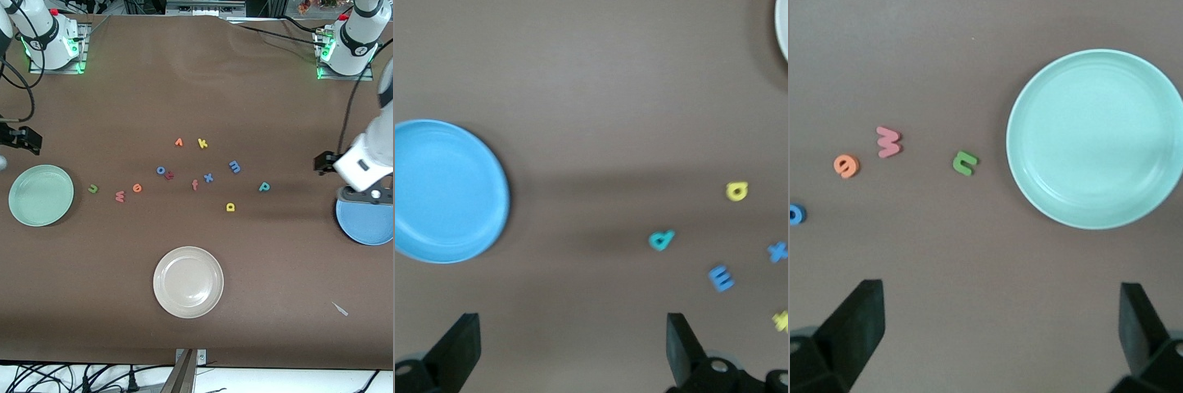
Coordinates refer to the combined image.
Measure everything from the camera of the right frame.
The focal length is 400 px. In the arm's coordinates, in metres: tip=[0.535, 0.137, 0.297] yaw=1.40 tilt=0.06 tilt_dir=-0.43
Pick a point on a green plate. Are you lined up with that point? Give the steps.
Green plate: at (1098, 138)
Spot straight below the gripper: (1023, 152)
Offset right in the picture ≈ 0.085 m
Offset up in the picture ≈ 0.014 m
Picture right, in the arm's axes = (cos(yaw), sin(yaw)) = (cos(1.40), sin(1.40)) = (0.170, 0.985)
Picture up, in the arm's axes = (-sin(yaw), cos(yaw)) = (-0.985, 0.170)
Move = offset right * picture right + offset up * picture up = 0.085 * (0.170, 0.985) + 0.014 * (-0.985, 0.170) = (0.001, 0.086) m
Target = tip + move = (0.535, 0.137) + (0.001, 0.086) = (0.536, 0.223) m
Length of the move = sqrt(0.001^2 + 0.086^2) = 0.086 m
Lined up (within 0.02 m)? 0.086 >= 0.02, so no
